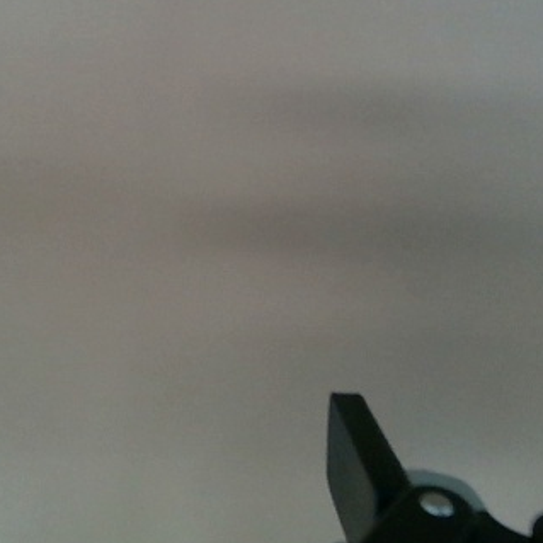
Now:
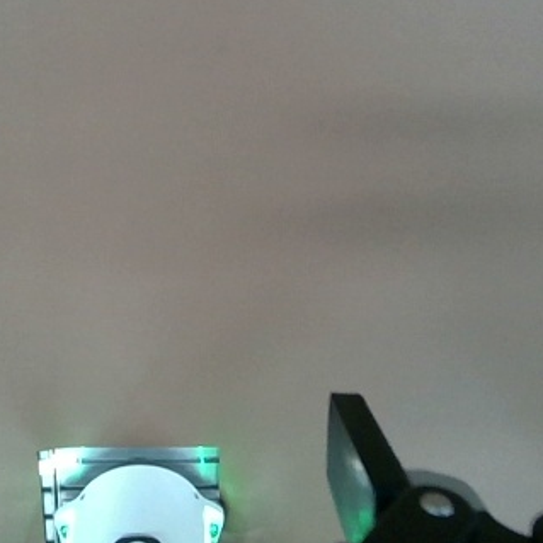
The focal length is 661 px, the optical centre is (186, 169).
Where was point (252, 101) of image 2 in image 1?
[373, 309]
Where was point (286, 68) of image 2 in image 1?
[414, 278]
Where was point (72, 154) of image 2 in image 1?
[172, 353]
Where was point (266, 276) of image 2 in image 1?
hidden
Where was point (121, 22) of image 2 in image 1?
[243, 224]
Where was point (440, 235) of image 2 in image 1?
out of view
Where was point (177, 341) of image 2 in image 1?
out of view
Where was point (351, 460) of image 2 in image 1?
on the gripper
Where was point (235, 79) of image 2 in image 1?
[358, 286]
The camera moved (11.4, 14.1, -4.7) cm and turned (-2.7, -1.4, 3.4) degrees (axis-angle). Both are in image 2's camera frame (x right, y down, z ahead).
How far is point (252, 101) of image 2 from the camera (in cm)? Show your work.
Same point in image 1: (373, 309)
Lens distortion: small
Without the rotation = (373, 309) rotated by (2.7, 1.4, -3.4) degrees = (396, 266)
Parallax in y = 266 - 101 = 165 px
Pixels from centre = 266 - 169 = 97 px
Depth = (focal length * move down - pixels from centre * move ahead) / parallax = (661 * 14.1 - 97 * (-4.7)) / 165 = (9320.1 - (-455.9)) / 165 = 9776 / 165 = 59.2 cm
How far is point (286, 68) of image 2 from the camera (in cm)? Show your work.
Same point in image 1: (414, 278)
Lens distortion: small
Without the rotation = (414, 278) rotated by (2.7, 1.4, -3.4) degrees = (436, 233)
Parallax in y = 233 - 68 = 165 px
Pixels from centre = 233 - 169 = 64 px
Depth = (focal length * move down - pixels from centre * move ahead) / parallax = (661 * 14.1 - 64 * (-4.7)) / 165 = (9320.1 - (-300.8)) / 165 = 9620.9 / 165 = 58.3 cm
